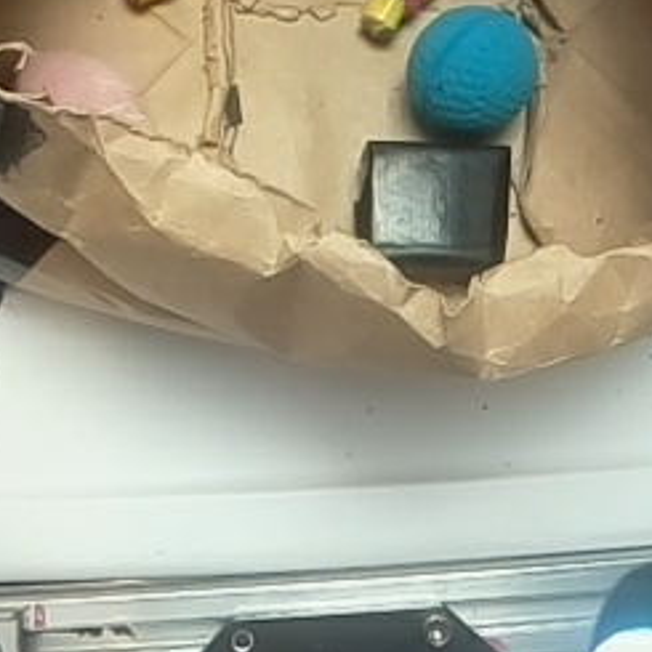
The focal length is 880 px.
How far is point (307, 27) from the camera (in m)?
0.295
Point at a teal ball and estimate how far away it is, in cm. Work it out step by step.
Location: (475, 57)
Edges: (473, 6), (473, 137)
Apparent size = 137 - 6 = 131 px
Actual size ≈ 3.9 cm
Depth = focal length · actual size / apparent size = 880 · 3.9 / 131 = 26.2 cm
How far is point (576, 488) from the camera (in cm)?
27.8
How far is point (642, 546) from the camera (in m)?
0.277
